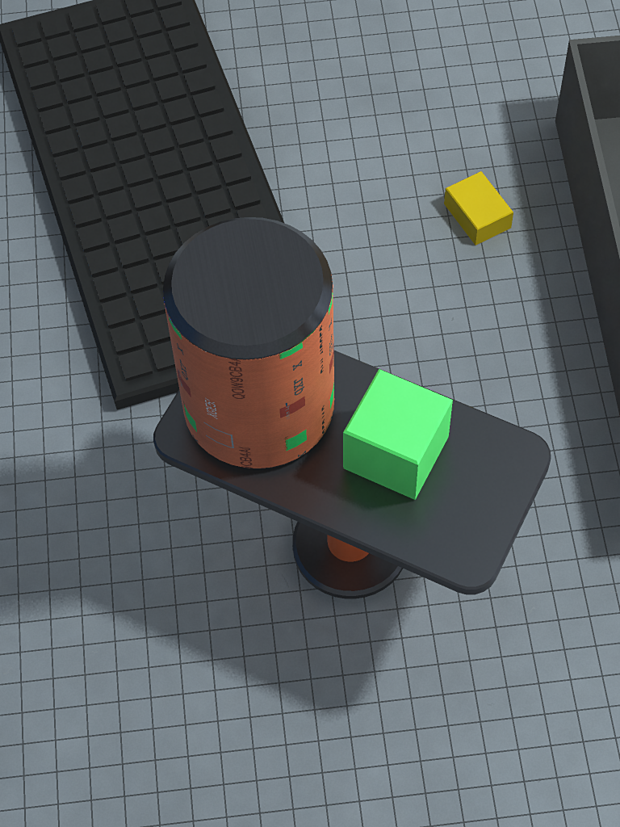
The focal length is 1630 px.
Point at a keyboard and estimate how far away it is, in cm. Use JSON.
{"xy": [132, 161], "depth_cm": 100.7}
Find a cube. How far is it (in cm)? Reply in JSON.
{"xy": [396, 434], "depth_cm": 75.1}
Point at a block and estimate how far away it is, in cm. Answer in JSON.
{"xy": [478, 207], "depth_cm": 98.5}
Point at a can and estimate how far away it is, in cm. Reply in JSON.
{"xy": [253, 340], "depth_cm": 69.3}
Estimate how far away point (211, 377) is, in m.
0.71
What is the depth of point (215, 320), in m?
0.70
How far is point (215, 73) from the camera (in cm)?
104.5
